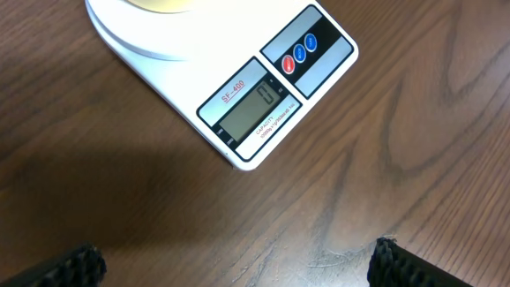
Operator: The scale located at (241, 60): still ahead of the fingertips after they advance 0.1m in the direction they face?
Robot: Yes
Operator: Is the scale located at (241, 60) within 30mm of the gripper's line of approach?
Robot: No
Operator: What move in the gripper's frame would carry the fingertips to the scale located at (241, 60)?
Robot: Right by 0.003m, then up by 0.043m, then forward by 0.167m
